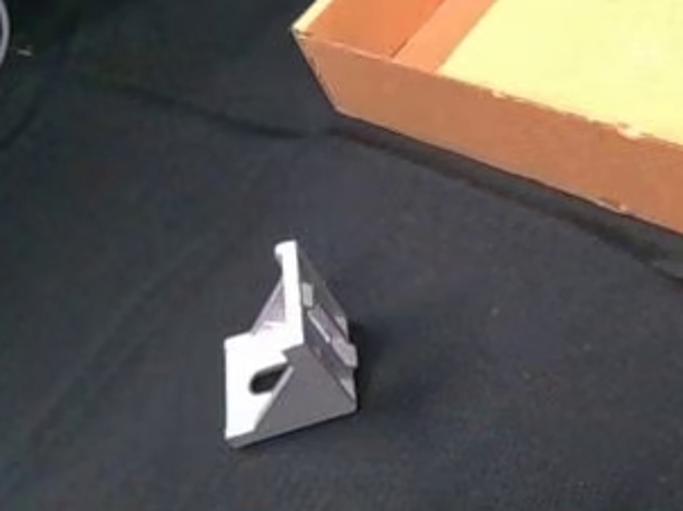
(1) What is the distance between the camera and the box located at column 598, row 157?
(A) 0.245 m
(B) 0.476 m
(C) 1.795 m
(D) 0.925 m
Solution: (A)
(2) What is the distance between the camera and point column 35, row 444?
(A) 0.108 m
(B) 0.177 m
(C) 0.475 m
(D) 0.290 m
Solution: (D)
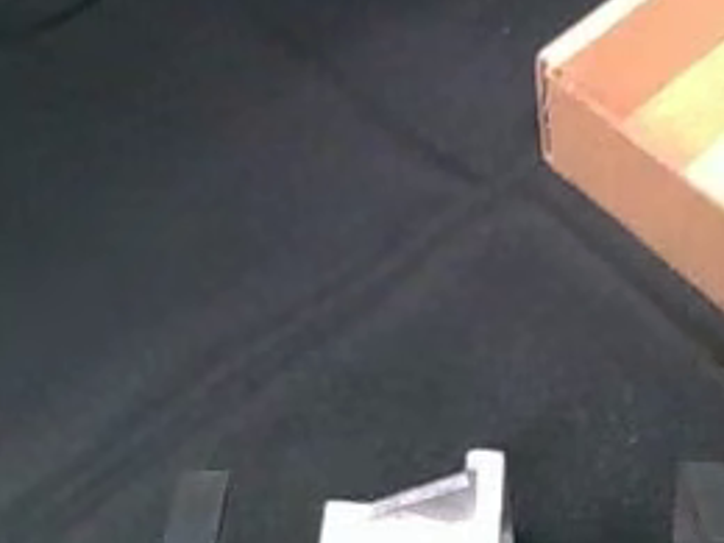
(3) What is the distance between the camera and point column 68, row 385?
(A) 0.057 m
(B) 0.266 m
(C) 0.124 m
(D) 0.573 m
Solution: (B)
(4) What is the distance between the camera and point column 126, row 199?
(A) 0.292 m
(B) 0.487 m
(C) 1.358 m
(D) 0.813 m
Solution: (A)
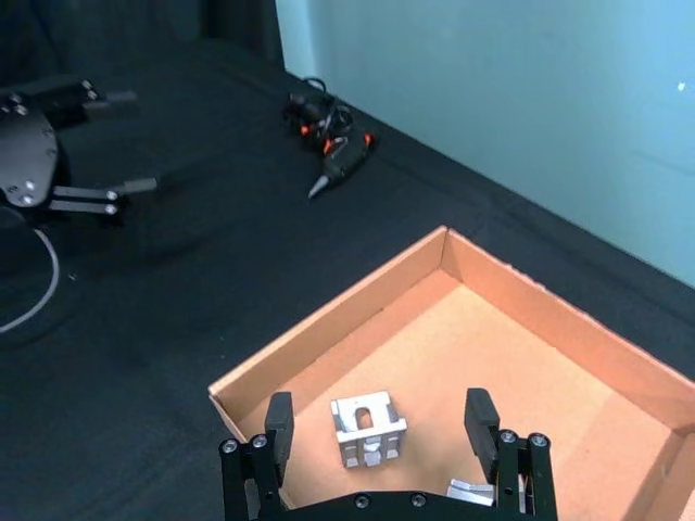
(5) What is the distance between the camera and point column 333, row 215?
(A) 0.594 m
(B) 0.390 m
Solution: (B)
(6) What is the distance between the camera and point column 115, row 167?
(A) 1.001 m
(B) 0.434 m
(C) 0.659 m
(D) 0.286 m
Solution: (B)
